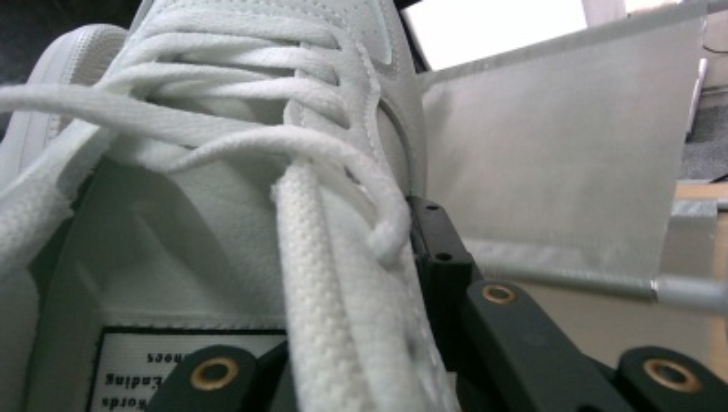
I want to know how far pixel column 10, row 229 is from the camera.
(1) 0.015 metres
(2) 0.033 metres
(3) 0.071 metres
3
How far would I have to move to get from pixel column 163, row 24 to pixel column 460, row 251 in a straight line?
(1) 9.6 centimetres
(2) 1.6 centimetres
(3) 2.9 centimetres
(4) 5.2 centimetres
1
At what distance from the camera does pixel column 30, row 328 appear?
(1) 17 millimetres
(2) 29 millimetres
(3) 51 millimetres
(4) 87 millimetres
4
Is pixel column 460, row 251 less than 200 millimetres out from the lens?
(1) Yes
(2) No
1
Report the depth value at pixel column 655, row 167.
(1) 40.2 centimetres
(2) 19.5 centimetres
2
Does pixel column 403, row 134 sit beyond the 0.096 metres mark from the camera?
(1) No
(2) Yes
2
